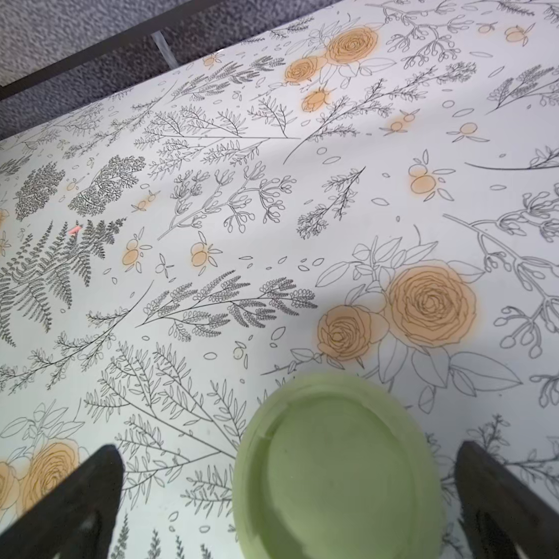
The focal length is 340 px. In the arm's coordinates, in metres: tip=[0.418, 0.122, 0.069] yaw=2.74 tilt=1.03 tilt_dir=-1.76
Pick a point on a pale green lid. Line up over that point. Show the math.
Pale green lid: pixel (337, 479)
Spot straight below the gripper: (327, 469)
Gap right in the picture ~ 0.004 m
Gap up in the picture ~ -0.003 m
Picture right, in the arm's axes = (cos(yaw), sin(yaw)) = (cos(2.74), sin(2.74)) = (-0.920, 0.391)
Picture up, in the arm's axes = (-sin(yaw), cos(yaw)) = (-0.391, -0.920)
Move = gap right * picture right + gap up * picture up = 0.004 * (-0.920, 0.391) + (-0.003) * (-0.391, -0.920) = (-0.003, 0.004) m
New position = tip + move = (0.418, 0.122) + (-0.003, 0.004) = (0.415, 0.126) m
Distance to move = sqrt((-0.003)**2 + 0.004**2) = 0.005 m
Lined up already (within 0.02 m)? 0.005 < 0.02, so yes
